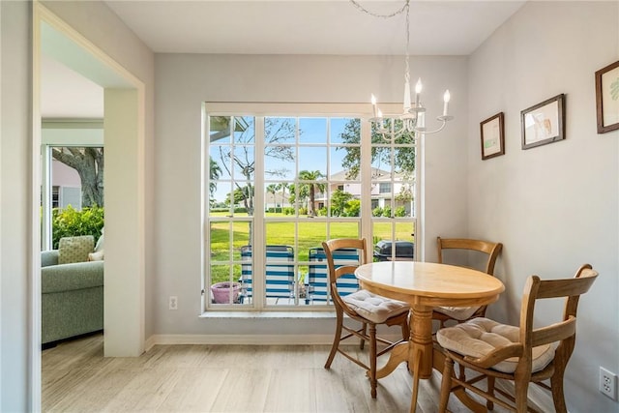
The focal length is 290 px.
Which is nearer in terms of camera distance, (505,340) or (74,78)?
(505,340)

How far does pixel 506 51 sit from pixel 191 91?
8.05 ft

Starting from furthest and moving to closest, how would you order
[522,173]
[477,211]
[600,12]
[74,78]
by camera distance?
[74,78], [477,211], [522,173], [600,12]

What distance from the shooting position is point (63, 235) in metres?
4.39

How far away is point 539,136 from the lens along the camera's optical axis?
5.81 ft

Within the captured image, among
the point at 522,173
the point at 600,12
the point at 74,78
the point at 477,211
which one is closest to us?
the point at 600,12

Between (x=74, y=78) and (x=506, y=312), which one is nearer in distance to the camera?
(x=506, y=312)

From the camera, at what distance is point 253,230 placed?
2.66 metres

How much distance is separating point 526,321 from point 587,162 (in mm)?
909

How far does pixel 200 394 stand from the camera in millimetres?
1881

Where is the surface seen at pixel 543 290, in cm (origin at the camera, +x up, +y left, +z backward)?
(-33, -90, -114)

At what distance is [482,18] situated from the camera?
2.05m

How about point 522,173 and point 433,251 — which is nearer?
point 522,173

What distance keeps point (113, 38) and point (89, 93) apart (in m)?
1.73

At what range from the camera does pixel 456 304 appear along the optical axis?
4.79 ft

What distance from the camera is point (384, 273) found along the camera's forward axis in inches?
71.1

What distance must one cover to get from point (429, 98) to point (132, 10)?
2.32m

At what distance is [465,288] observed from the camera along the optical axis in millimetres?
1494

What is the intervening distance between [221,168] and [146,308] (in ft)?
4.37

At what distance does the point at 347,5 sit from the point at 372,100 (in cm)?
77

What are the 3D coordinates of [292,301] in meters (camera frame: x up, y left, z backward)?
(-0.87, 0.16, -2.70)

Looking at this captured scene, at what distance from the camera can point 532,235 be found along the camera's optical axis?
1845 millimetres

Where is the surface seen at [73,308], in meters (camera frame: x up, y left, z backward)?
(-0.90, 2.08, -2.60)
